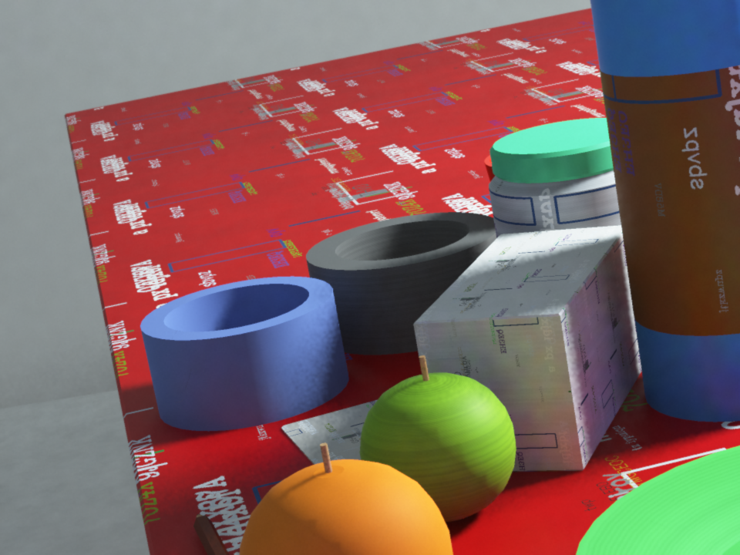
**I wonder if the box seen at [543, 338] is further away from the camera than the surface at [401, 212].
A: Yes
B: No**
B

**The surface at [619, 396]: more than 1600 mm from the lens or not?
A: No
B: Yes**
A

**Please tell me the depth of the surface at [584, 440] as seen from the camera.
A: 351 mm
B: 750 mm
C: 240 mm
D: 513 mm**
B

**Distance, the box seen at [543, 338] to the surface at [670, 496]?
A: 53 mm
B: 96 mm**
B

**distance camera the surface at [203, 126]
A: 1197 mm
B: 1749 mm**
B

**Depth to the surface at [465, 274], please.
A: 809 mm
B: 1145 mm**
A

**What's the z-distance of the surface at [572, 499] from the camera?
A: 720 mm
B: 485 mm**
A

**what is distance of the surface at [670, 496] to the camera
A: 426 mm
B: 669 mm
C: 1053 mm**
B

